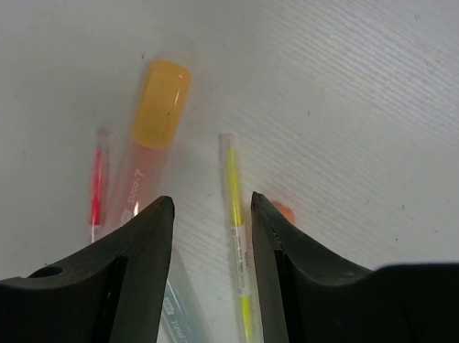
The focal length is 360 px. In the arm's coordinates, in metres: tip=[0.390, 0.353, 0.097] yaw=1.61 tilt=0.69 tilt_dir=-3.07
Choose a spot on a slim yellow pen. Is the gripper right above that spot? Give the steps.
Slim yellow pen: pixel (229, 163)
Where the gripper would land: (218, 168)
Gap right in the image ≈ 0.007 m
Gap up in the image ≈ 0.003 m
Image right, in the arm's axes = (cos(yaw), sin(yaw)) = (cos(1.61), sin(1.61)) = (-0.039, 0.999)
Image up, in the arm's axes = (-sin(yaw), cos(yaw)) = (-0.999, -0.039)
Move = gap right × image right + gap up × image up = 0.007 × (-0.039, 0.999) + 0.003 × (-0.999, -0.039) = (-0.003, 0.007) m
Goal = tip + move = (0.390, 0.353) + (-0.003, 0.007) = (0.387, 0.360) m
Distance to move = √((-0.003)² + 0.007²) = 0.008 m
Lined up (within 0.02 m)? 0.008 < 0.02, so yes
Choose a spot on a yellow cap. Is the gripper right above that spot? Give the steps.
Yellow cap: pixel (169, 80)
Where the gripper would land: (218, 168)
Gap right in the image ≈ -0.024 m
Gap up in the image ≈ 0.050 m
Image right, in the arm's axes = (cos(yaw), sin(yaw)) = (cos(1.61), sin(1.61)) = (-0.039, 0.999)
Image up, in the arm's axes = (-sin(yaw), cos(yaw)) = (-0.999, -0.039)
Move = gap right × image right + gap up × image up = -0.024 × (-0.039, 0.999) + 0.050 × (-0.999, -0.039) = (-0.049, -0.026) m
Goal = tip + move = (0.390, 0.353) + (-0.049, -0.026) = (0.341, 0.327) m
Distance to move = √((-0.049)² + (-0.026)²) = 0.055 m
Lined up (within 0.02 m)? 0.055 ≥ 0.02, so no
